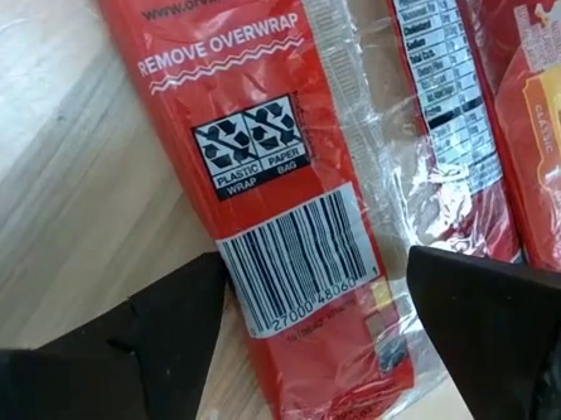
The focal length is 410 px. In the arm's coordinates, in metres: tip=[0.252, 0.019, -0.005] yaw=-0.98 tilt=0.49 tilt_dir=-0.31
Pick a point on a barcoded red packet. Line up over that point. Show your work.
Barcoded red packet: at (271, 206)
Where the gripper would land: (312, 267)
Error right in the picture ≈ -0.014 m
Error up in the picture ≈ 0.018 m
Picture right, in the arm's axes = (cos(yaw), sin(yaw)) = (cos(-0.98), sin(-0.98)) = (0.557, -0.830)
Picture up, in the arm's axes = (-sin(yaw), cos(yaw)) = (0.830, 0.557)
Move = error right * picture right + error up * picture up = -0.014 * (0.557, -0.830) + 0.018 * (0.830, 0.557) = (0.007, 0.022) m
Target = tip + move = (0.252, 0.019) + (0.007, 0.022) = (0.259, 0.041) m
Distance to move = sqrt(0.007^2 + 0.022^2) = 0.023 m
Already lined up (within 0.02 m)? 0.023 >= 0.02, so no
